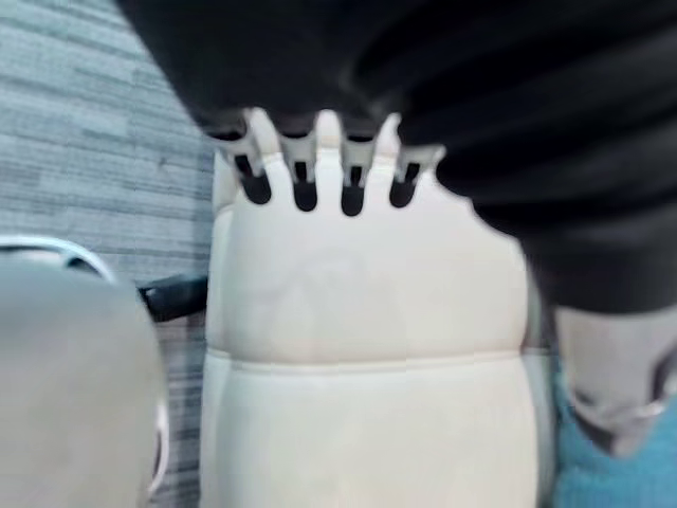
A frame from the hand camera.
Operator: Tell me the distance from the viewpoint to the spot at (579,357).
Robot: 3.7 in from the camera.
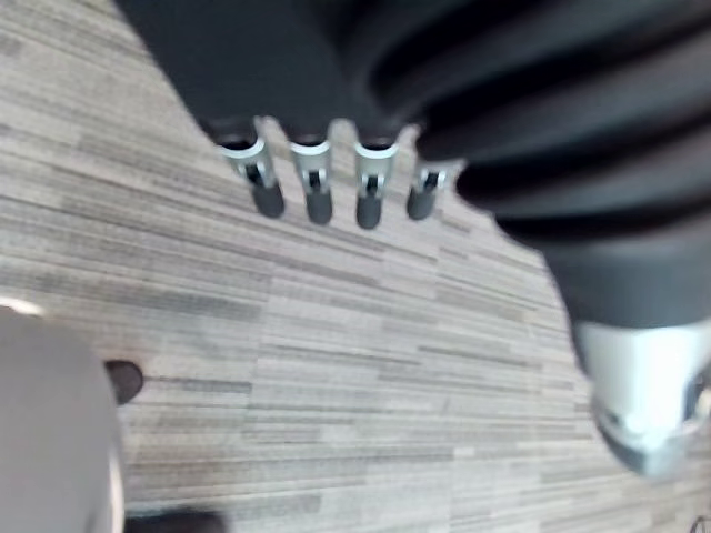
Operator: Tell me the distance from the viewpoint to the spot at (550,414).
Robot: 36.9 in from the camera.
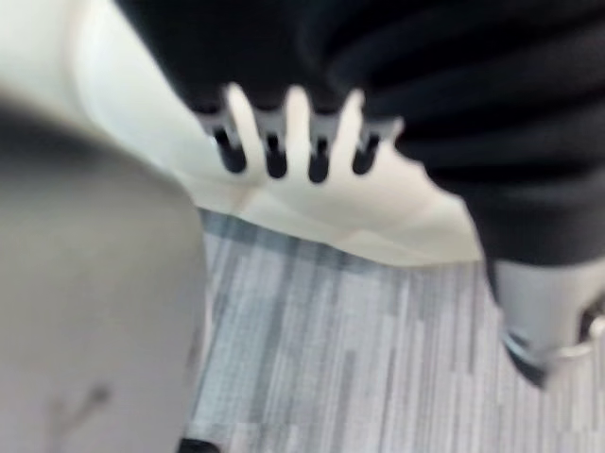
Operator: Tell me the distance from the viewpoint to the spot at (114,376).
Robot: 4.8 in from the camera.
